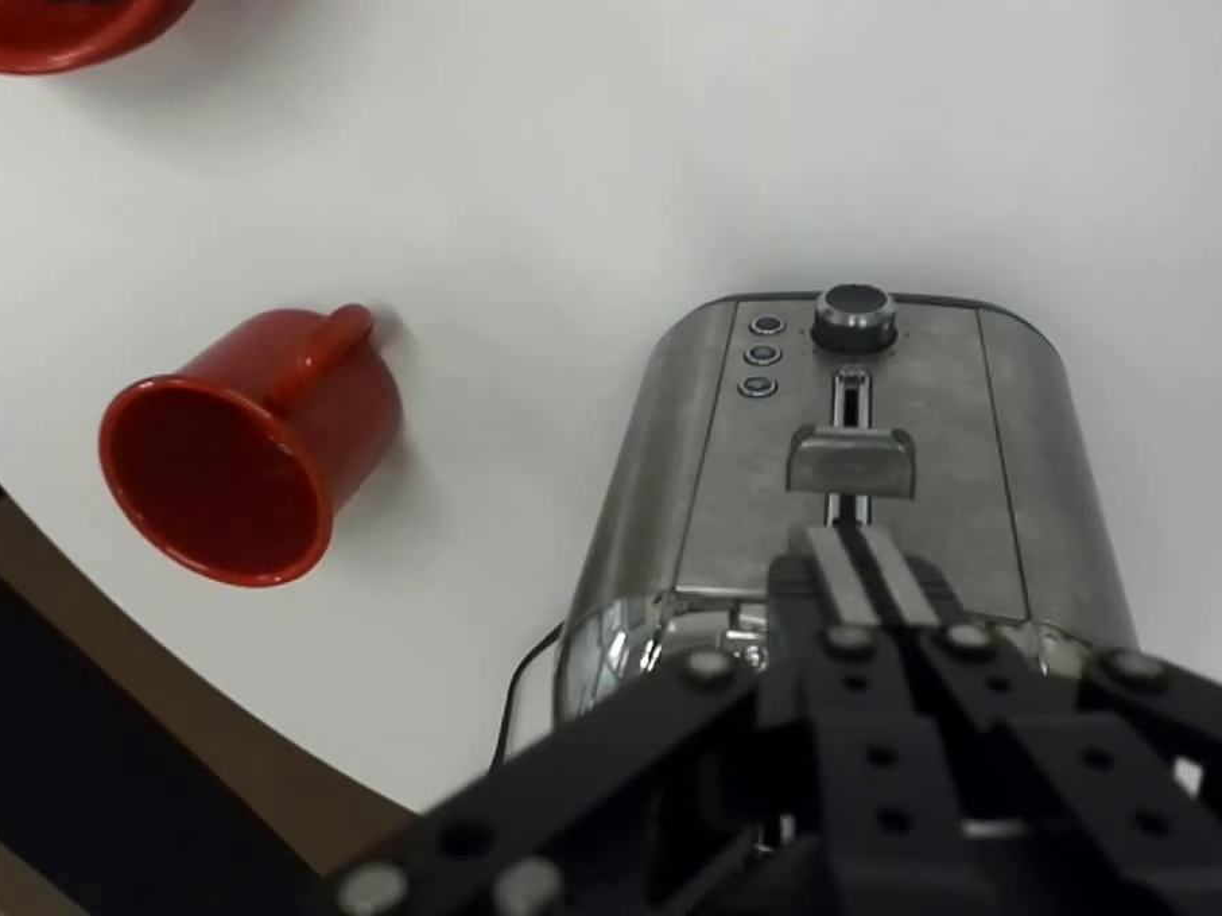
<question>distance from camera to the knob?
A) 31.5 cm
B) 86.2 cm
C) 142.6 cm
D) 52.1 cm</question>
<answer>A) 31.5 cm</answer>
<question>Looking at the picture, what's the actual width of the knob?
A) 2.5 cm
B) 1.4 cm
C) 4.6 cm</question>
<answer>A) 2.5 cm</answer>
